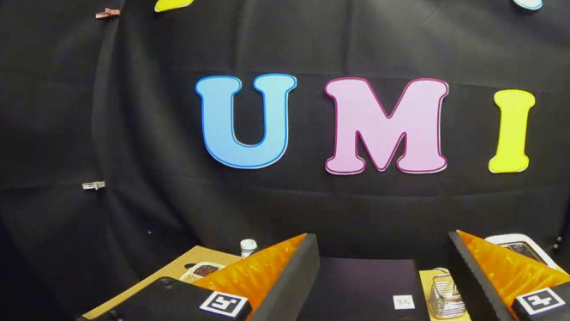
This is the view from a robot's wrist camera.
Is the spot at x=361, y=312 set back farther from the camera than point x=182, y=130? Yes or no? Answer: no
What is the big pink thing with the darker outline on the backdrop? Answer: A letter M
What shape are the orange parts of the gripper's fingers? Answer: They look roughly triangular, like wedges.
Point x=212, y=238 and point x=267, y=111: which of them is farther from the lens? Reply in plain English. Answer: The farther one is point x=212, y=238.
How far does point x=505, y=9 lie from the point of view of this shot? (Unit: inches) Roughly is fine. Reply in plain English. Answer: Point x=505, y=9 sits about 23 inches away.
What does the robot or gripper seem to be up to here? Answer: Its open jaws are pointed at a table with a few items on it, but no clear task is visible yet.
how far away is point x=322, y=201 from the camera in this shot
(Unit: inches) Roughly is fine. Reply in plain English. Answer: Approximately 34 inches.
